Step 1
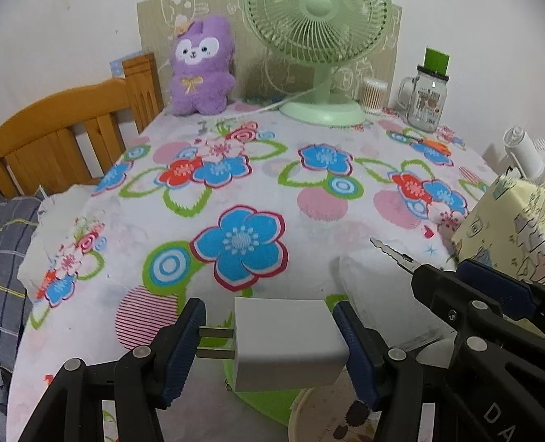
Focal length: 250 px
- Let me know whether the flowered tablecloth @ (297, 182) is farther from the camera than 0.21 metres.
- Yes
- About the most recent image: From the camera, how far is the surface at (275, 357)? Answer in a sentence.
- The scene depth at the surface at (275, 357) is 0.079 metres.
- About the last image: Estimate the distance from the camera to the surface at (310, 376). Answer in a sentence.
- The range from the camera to the surface at (310, 376) is 0.085 metres.
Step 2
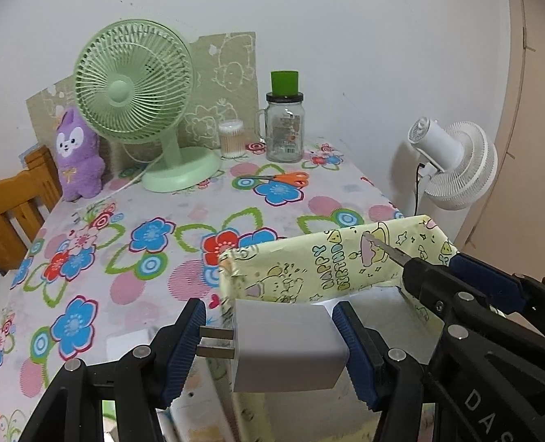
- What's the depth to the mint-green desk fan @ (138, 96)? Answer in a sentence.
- From the look of it, the mint-green desk fan @ (138, 96) is 0.294 metres from the camera.
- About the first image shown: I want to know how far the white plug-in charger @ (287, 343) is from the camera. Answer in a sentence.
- From the look of it, the white plug-in charger @ (287, 343) is 0.085 metres from the camera.
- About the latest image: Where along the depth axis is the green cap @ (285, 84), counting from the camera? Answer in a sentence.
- The camera sees the green cap @ (285, 84) at a depth of 0.416 metres.
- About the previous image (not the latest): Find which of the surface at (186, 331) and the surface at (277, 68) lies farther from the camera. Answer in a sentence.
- When the surface at (186, 331) and the surface at (277, 68) are compared by camera distance, the farther is the surface at (277, 68).
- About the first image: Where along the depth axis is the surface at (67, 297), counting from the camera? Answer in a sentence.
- The depth of the surface at (67, 297) is 0.168 metres.
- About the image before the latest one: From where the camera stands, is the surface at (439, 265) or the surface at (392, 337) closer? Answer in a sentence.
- Of the surface at (439, 265) and the surface at (392, 337), the camera is closer to the surface at (392, 337).
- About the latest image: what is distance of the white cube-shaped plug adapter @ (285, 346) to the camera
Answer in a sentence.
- The camera is separated from the white cube-shaped plug adapter @ (285, 346) by 0.083 metres.
